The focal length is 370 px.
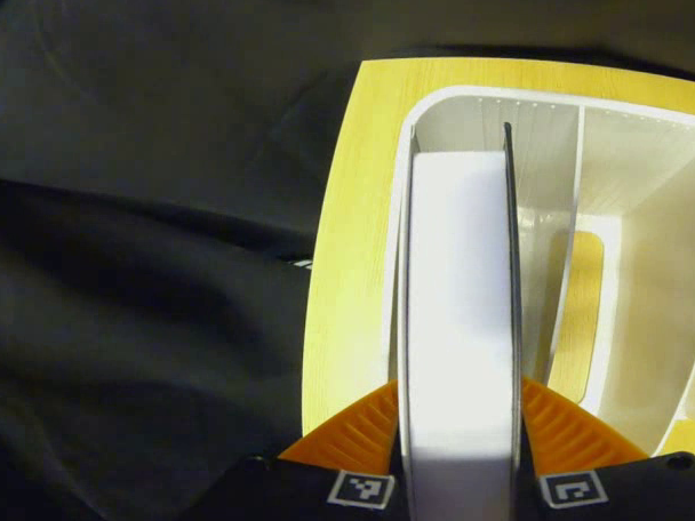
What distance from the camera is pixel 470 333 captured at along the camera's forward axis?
105 millimetres

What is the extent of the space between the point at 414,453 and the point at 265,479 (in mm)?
48

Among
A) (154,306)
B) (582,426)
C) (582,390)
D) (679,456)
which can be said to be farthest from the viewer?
(154,306)

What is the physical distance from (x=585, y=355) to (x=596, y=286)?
0.237ft

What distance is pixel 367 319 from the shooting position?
316mm

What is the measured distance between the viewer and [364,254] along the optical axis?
12.43 inches

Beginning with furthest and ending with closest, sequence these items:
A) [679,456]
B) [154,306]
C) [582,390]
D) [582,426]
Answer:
[154,306], [582,390], [582,426], [679,456]

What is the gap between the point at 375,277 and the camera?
313 mm

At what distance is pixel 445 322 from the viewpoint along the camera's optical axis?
109mm

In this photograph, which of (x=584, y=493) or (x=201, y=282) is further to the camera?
(x=201, y=282)

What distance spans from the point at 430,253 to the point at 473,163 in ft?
0.132

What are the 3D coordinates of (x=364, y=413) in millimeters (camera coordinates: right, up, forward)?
(2, -59, 116)

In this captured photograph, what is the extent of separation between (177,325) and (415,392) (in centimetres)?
51.9

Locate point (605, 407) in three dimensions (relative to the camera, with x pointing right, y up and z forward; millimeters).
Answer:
(209, -156, 237)

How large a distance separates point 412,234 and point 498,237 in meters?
0.029

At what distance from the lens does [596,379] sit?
25.1 centimetres

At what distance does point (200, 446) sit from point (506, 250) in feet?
2.119

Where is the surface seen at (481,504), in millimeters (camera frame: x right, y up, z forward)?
(33, -88, 85)

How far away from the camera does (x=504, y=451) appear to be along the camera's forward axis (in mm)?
90

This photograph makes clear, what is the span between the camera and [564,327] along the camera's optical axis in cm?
26.8

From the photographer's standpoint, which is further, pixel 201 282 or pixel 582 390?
pixel 201 282

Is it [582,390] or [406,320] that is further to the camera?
[582,390]

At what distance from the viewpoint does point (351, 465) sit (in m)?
0.087
